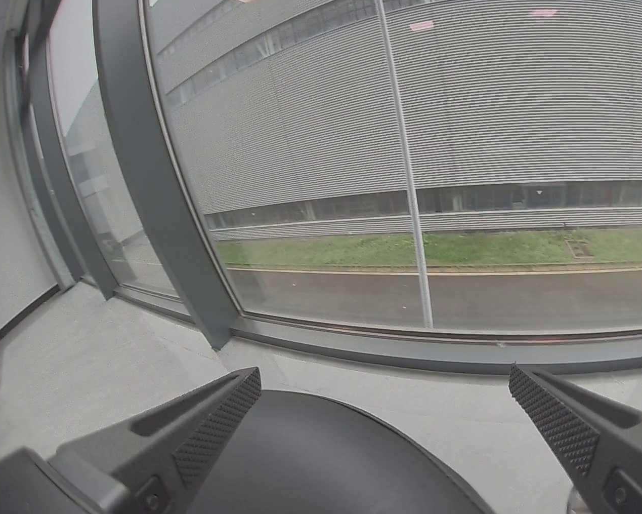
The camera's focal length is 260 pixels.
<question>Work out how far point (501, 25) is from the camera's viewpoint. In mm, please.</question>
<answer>264 millimeters.</answer>
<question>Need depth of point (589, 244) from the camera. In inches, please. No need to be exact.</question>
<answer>14 inches.</answer>
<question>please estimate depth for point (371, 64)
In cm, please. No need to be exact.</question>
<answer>40 centimeters.</answer>
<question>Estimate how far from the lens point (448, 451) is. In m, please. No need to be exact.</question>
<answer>0.42 meters.</answer>
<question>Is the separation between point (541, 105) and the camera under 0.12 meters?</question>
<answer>No.</answer>
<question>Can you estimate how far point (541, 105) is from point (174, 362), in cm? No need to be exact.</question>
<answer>129 centimeters.</answer>
